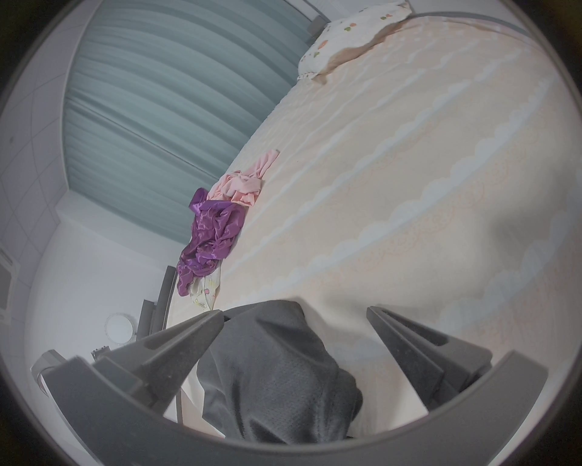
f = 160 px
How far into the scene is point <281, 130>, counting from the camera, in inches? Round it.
Around 17 in.
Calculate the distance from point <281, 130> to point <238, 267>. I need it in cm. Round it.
Around 42 cm.
